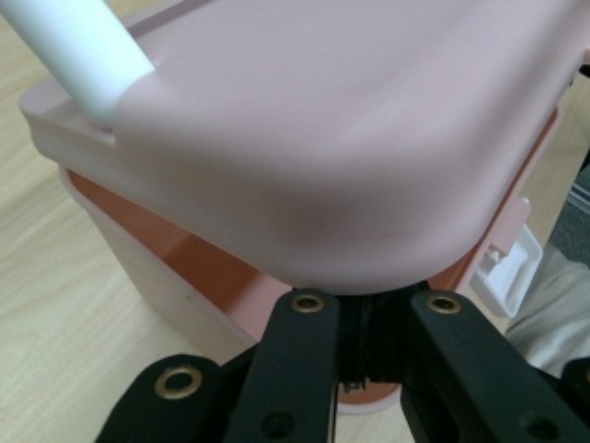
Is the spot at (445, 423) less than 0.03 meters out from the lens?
no
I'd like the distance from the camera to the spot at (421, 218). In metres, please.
0.074
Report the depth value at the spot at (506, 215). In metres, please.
0.170
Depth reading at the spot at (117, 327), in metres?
0.251
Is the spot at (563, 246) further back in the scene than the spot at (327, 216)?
yes
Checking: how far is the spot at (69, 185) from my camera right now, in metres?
0.146
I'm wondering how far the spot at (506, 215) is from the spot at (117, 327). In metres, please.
0.228
